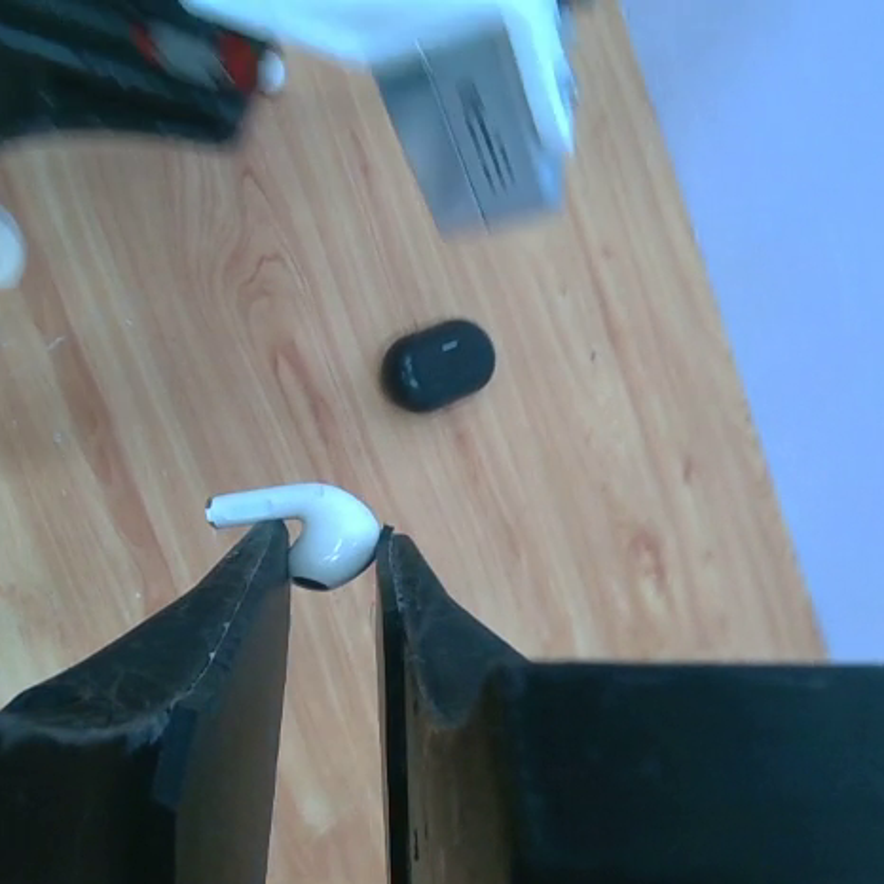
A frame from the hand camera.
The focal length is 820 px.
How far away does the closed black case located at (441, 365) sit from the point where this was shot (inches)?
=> The closed black case located at (441, 365) sits about 15.5 inches away.
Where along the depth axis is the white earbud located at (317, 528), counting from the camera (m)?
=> Estimated at 0.139 meters.
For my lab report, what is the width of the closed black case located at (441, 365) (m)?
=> My estimate is 0.039 meters.
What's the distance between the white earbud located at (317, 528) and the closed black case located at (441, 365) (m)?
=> Best guess: 0.264 meters.
